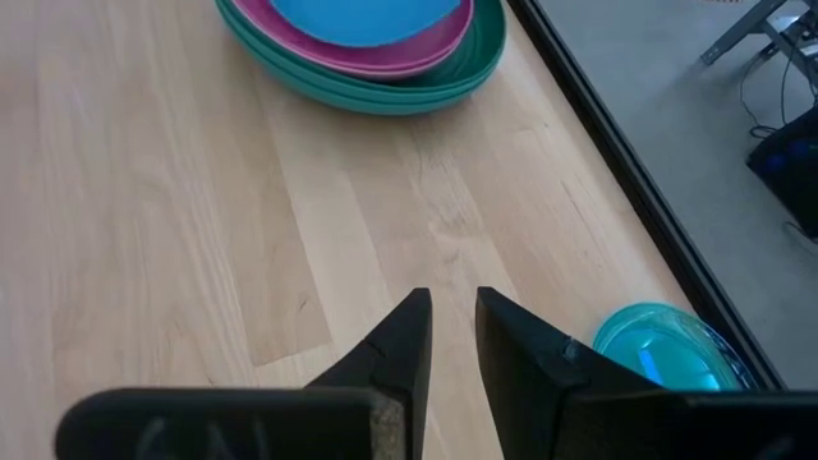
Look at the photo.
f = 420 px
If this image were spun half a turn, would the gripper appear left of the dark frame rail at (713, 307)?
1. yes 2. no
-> 2
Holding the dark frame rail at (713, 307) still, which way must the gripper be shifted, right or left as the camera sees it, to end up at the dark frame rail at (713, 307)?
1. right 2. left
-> 1
